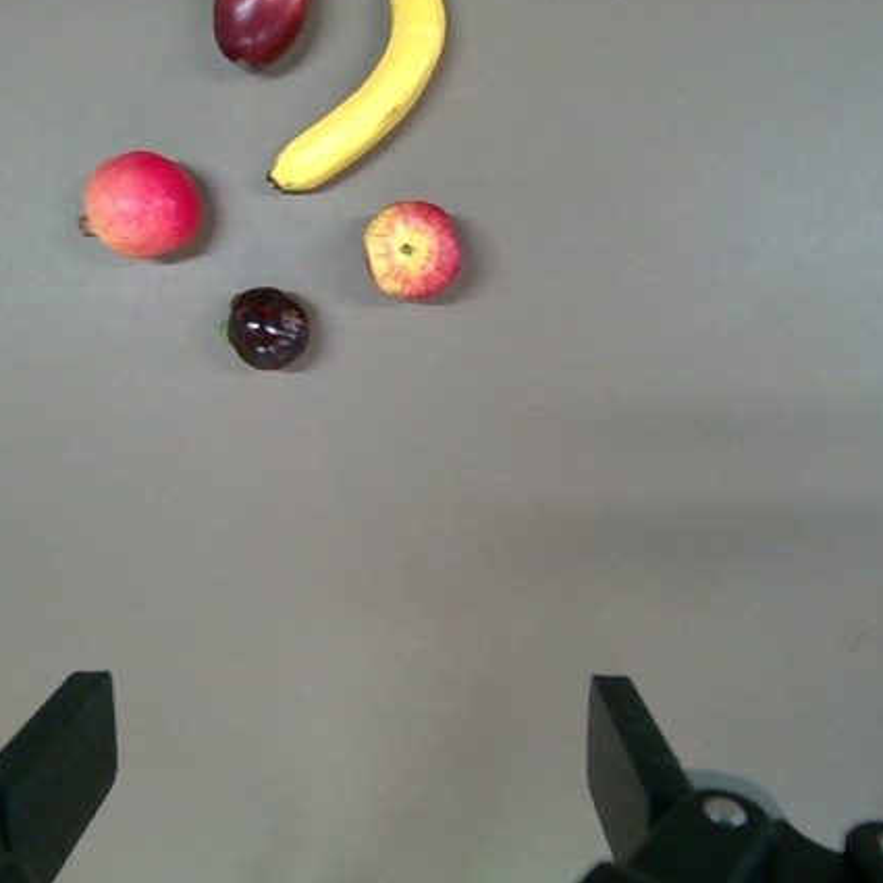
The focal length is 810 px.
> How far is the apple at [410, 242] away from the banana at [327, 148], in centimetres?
It's about 9.5 cm.
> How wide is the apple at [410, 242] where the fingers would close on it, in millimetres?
About 63 mm, judging by the image.
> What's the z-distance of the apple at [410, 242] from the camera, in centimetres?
55.0 cm from the camera.
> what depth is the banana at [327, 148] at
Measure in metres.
It's roughly 0.571 m from the lens.
